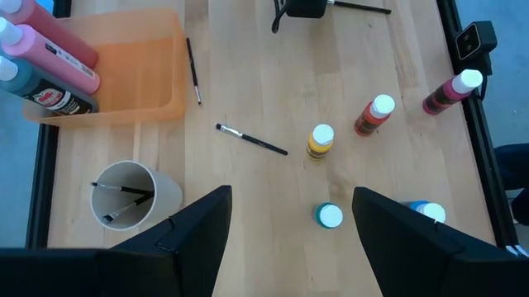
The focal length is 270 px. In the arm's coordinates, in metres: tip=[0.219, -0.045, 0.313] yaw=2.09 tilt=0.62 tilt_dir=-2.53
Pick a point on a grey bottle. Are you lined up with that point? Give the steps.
Grey bottle: pixel (26, 81)
Going straight down, the gripper lands at: (288, 216)
Gap right in the image ≈ -0.350 m
Gap up in the image ≈ 0.178 m
Image right, in the arm's axes = (cos(yaw), sin(yaw)) = (cos(2.09), sin(2.09)) = (-0.496, 0.868)
Image up, in the arm's axes = (-sin(yaw), cos(yaw)) = (-0.868, -0.496)
Move = gap right * image right + gap up * image up = -0.350 * (-0.496, 0.868) + 0.178 * (-0.868, -0.496) = (0.019, -0.392) m
Target = tip + move = (0.219, -0.045) + (0.019, -0.392) = (0.238, -0.437) m
Distance to move = sqrt(0.019^2 + (-0.392)^2) = 0.392 m
Lined up (within 0.02 m)? 0.392 >= 0.02, so no
